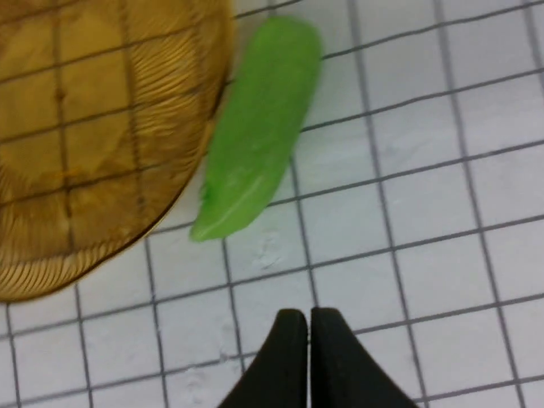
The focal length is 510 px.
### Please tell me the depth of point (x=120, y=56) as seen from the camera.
Approximately 33.5 centimetres.

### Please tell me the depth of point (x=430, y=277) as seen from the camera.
Approximately 27.8 centimetres.

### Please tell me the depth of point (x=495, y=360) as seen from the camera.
Approximately 26.6 centimetres.

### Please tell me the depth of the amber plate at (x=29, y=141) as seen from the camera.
Approximately 33.9 centimetres.

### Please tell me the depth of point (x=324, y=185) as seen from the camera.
Approximately 29.7 centimetres.

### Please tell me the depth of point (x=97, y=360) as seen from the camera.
Approximately 30.9 centimetres.

